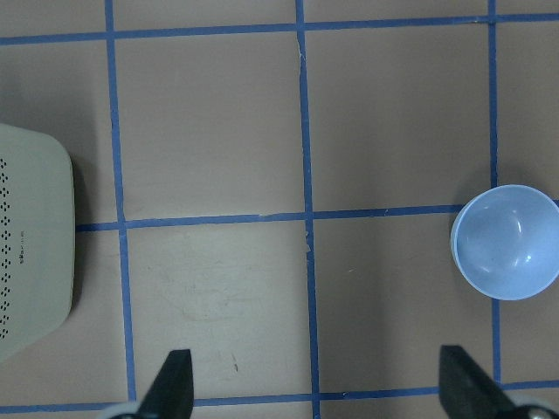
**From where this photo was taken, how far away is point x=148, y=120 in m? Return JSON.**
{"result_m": 0.511}

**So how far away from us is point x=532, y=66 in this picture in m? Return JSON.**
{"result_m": 0.519}

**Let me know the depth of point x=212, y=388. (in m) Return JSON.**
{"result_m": 0.526}

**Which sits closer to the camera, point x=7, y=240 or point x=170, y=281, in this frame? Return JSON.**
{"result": "point x=7, y=240"}

